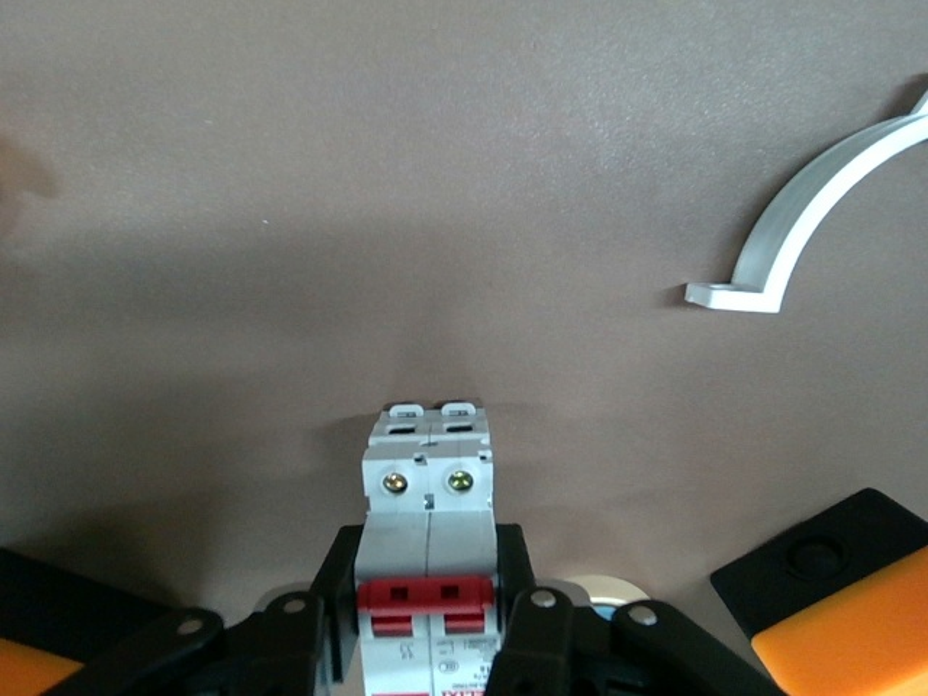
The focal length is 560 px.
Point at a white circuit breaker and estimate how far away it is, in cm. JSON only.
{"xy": [427, 580], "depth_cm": 13.2}
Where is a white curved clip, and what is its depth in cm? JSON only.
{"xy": [775, 245], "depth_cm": 16.6}
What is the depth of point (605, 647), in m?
0.107
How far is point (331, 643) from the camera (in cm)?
12.3
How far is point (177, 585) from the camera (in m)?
0.208
